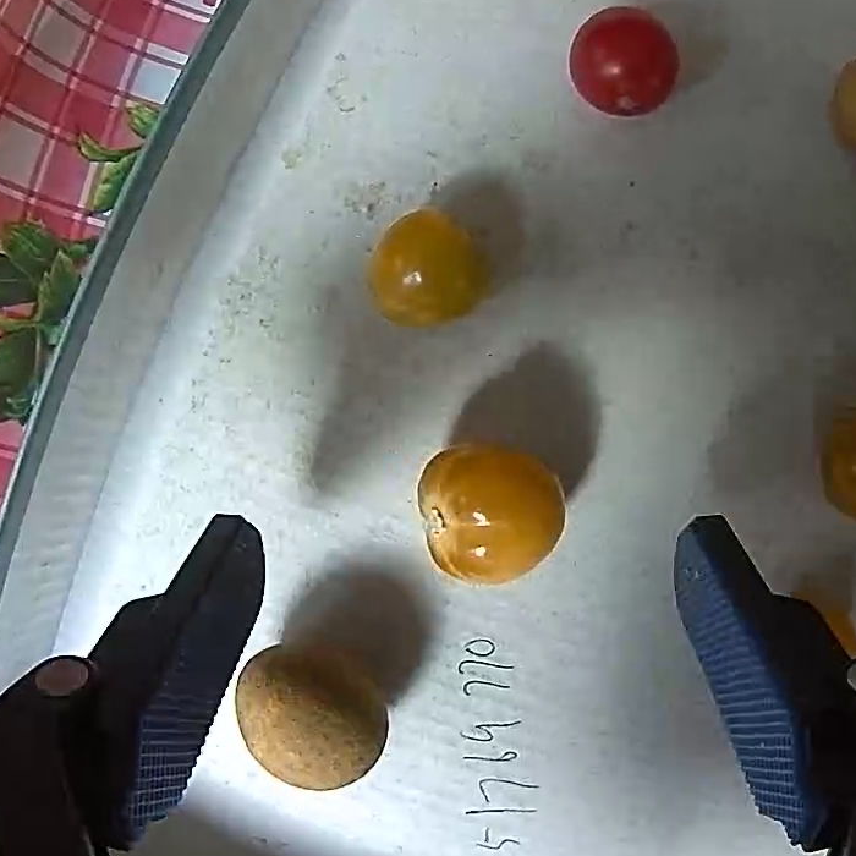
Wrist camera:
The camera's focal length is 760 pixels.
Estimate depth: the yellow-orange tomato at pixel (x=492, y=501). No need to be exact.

12 centimeters

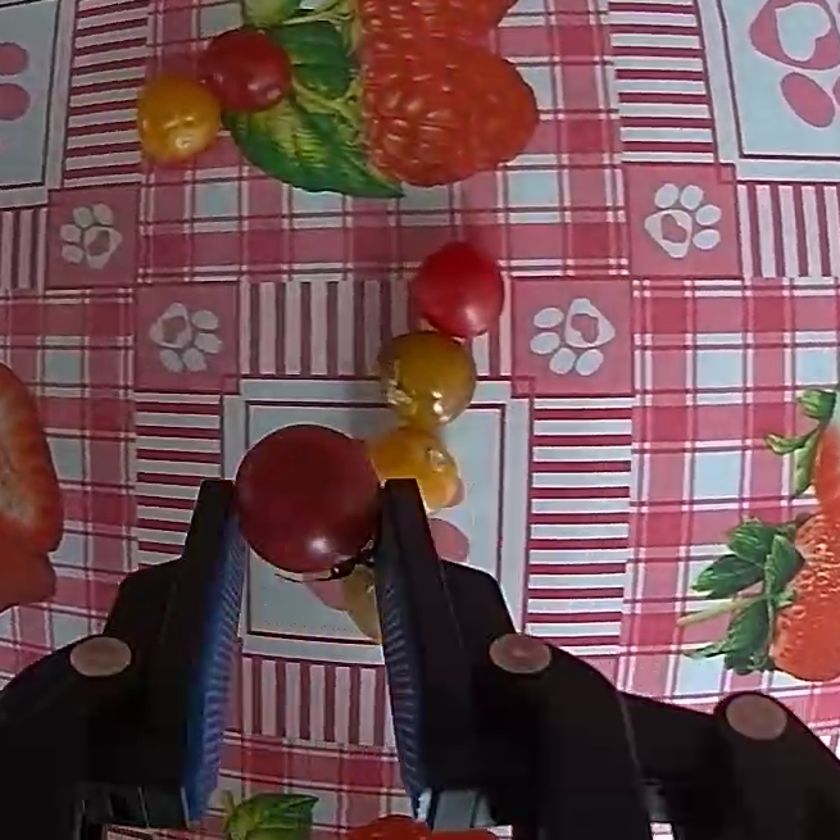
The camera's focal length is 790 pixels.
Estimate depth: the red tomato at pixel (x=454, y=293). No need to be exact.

17 centimeters

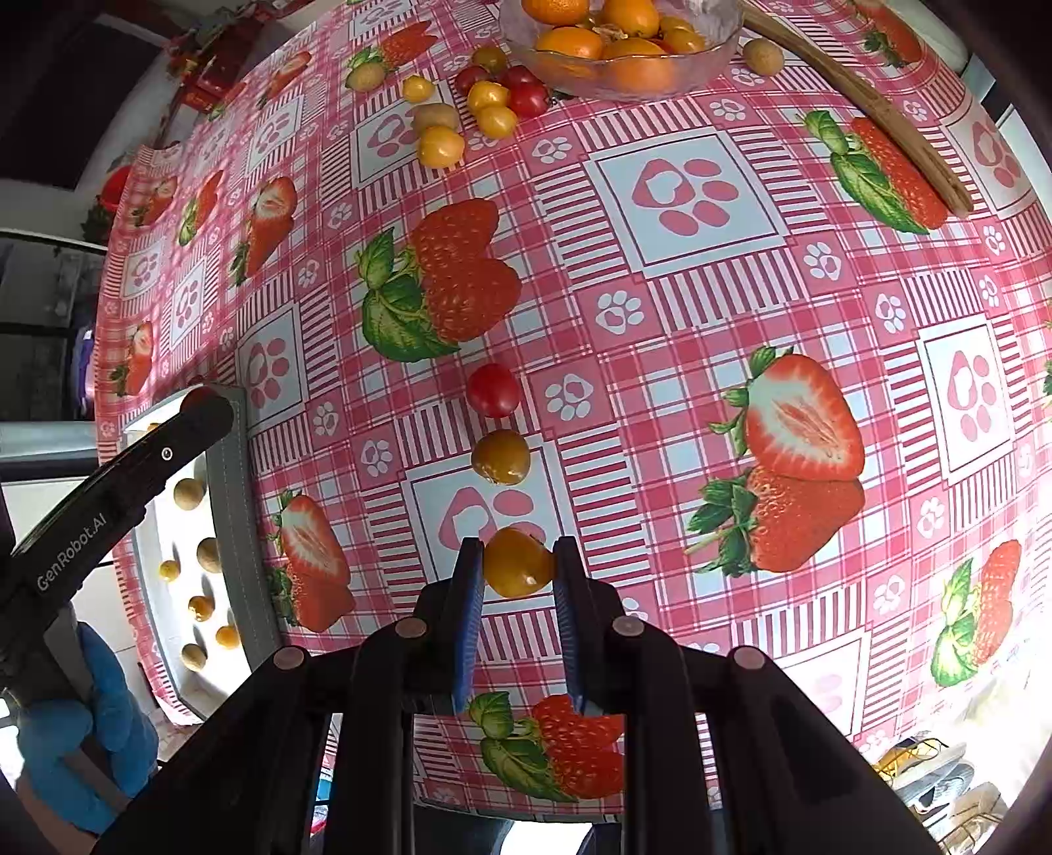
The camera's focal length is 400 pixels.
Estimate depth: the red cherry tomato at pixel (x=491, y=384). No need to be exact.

15 centimeters

